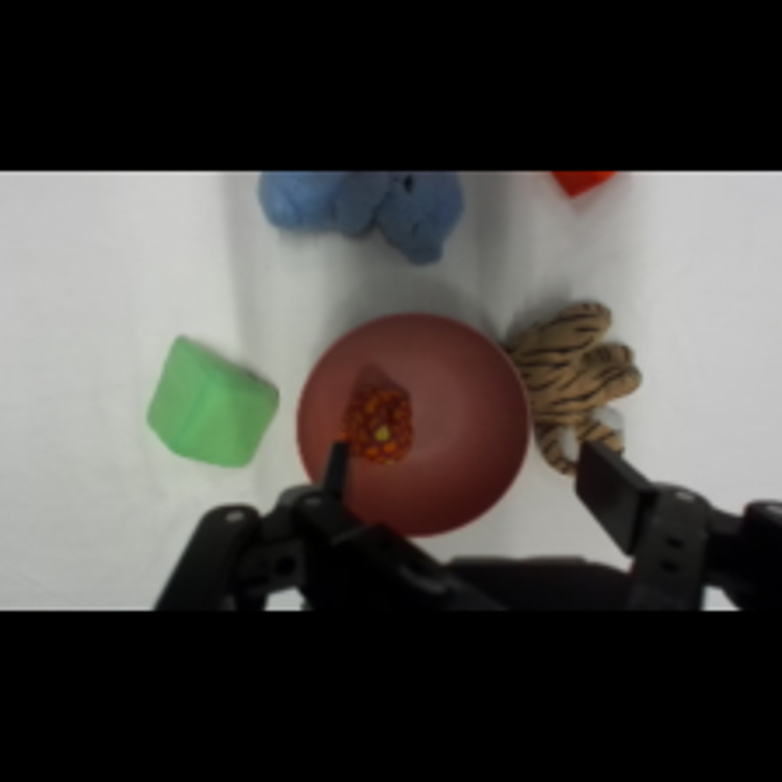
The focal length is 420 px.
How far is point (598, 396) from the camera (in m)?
0.314
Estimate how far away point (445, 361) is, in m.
0.353
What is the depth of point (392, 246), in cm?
34.8
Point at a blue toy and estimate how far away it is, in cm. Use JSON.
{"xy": [417, 214], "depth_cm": 29.7}
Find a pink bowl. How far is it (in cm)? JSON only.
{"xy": [469, 410], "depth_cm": 36.2}
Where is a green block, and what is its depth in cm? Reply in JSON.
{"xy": [207, 410], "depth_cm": 32.7}
